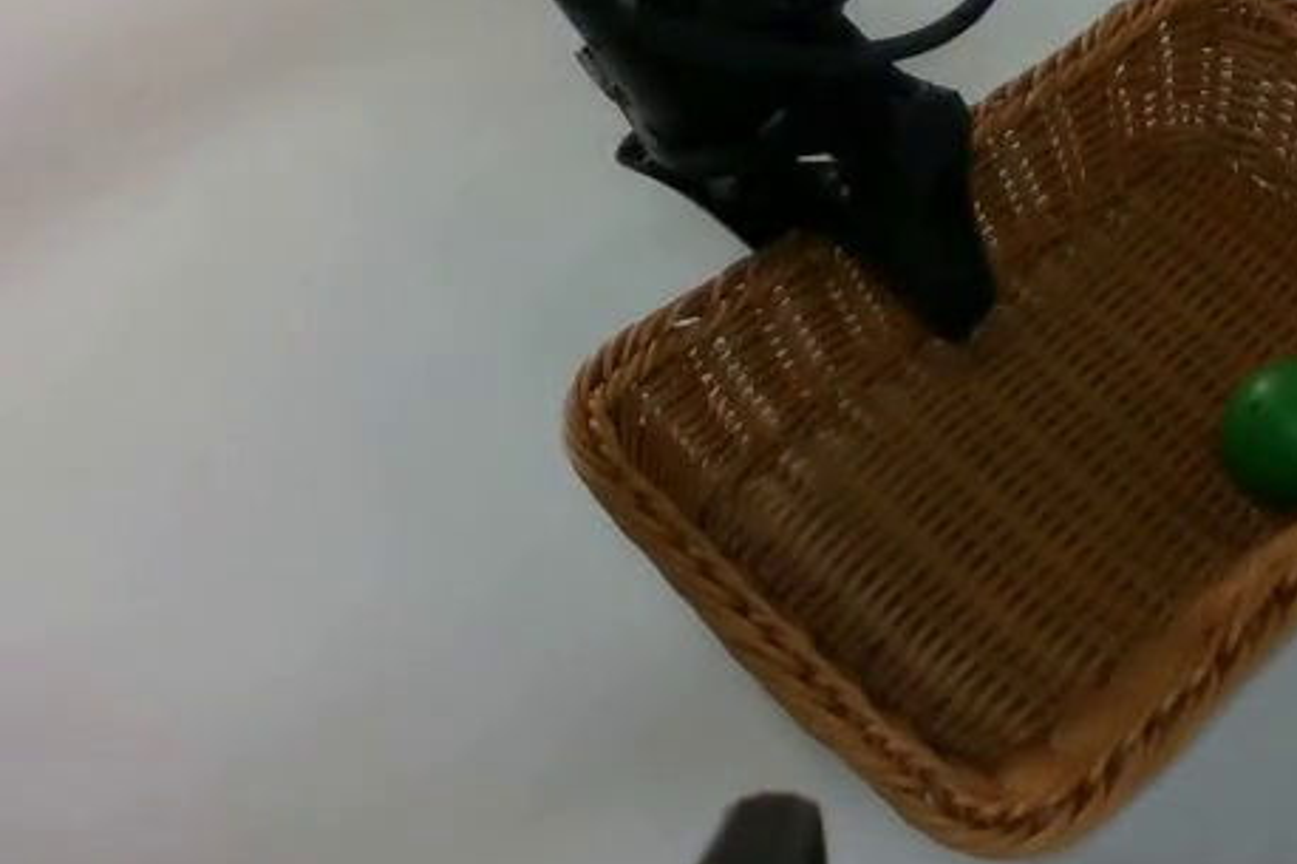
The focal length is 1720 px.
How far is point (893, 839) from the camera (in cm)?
48.3
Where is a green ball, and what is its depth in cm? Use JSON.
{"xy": [1292, 426], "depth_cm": 50.3}
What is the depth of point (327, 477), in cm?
54.7
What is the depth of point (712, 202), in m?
0.530
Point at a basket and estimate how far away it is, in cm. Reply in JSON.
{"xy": [984, 556], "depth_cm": 52.4}
